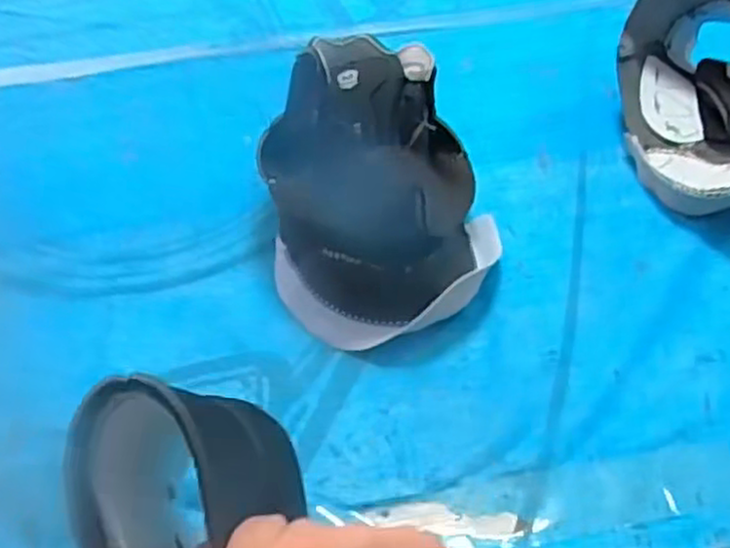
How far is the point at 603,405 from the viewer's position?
499 mm

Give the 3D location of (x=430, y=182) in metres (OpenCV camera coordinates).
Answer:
(0.051, -0.072, 0.580)

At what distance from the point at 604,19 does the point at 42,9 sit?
77.2 centimetres

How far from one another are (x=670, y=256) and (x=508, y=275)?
135 millimetres

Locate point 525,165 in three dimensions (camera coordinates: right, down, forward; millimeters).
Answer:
(152, -103, 697)

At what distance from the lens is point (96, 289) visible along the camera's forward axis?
2.010 feet

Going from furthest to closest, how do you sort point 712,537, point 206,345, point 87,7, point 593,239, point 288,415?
point 87,7 > point 593,239 > point 206,345 > point 288,415 > point 712,537

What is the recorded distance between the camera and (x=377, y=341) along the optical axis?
1.783ft

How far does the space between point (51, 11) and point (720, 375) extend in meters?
0.973

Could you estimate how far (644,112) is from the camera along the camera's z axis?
2.294 feet

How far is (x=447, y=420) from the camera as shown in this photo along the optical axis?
498 millimetres

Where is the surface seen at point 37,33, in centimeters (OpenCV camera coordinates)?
(-43.7, -32.1, 98.5)

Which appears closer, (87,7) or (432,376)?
(432,376)

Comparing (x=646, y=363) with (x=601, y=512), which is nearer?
(x=601, y=512)

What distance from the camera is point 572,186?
67.3 centimetres

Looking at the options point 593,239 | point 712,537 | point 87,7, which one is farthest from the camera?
point 87,7

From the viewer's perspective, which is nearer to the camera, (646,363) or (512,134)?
(646,363)

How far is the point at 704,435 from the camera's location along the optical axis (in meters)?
0.478

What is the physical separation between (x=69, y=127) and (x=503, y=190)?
0.474 m

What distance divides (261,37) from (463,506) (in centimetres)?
68.3

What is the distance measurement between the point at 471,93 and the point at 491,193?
17.6 centimetres

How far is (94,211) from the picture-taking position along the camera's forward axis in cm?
69.1

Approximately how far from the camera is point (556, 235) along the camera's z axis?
0.626 metres
